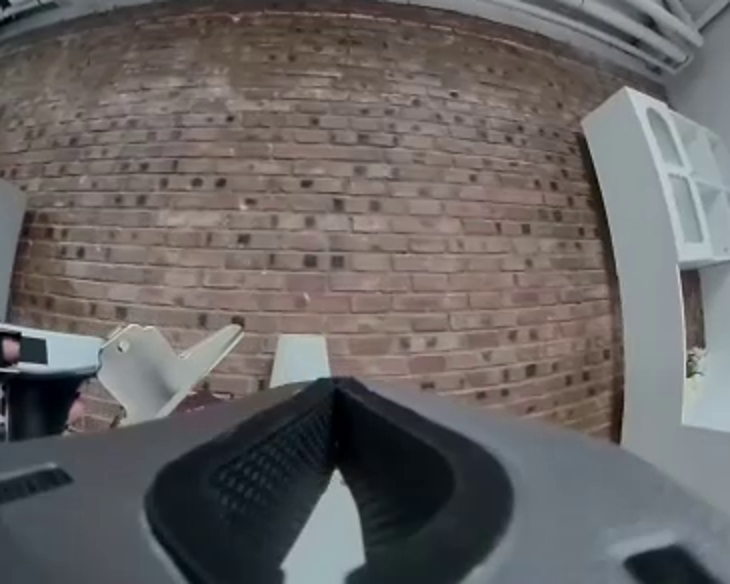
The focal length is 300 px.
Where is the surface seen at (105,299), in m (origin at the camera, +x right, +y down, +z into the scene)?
(-0.778, 0.053, 0.730)

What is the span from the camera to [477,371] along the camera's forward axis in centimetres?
91.0

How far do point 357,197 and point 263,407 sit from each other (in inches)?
33.69

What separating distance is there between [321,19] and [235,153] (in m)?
0.723

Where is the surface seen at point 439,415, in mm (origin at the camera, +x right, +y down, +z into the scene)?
(22, 37, 88)

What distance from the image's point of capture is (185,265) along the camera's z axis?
0.782m

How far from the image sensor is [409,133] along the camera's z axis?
0.926 metres

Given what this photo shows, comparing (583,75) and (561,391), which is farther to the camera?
(583,75)

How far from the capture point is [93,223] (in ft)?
2.392

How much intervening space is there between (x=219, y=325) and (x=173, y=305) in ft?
0.496

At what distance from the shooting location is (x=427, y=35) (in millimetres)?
980

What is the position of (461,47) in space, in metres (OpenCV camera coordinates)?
(0.441, -1.024, 1.002)

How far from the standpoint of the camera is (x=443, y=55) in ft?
3.221

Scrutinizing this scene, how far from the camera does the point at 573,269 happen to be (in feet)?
3.275

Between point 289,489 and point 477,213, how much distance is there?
39.23 inches

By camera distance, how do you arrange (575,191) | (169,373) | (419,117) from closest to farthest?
(169,373), (419,117), (575,191)

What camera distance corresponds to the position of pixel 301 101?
0.870 meters

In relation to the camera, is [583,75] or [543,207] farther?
[583,75]

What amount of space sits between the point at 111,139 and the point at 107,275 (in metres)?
0.492

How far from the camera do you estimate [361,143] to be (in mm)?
895

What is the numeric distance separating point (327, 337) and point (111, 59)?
1.410m

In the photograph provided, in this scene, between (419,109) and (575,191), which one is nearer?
(419,109)

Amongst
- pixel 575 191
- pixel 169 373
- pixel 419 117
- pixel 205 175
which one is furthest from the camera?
pixel 575 191
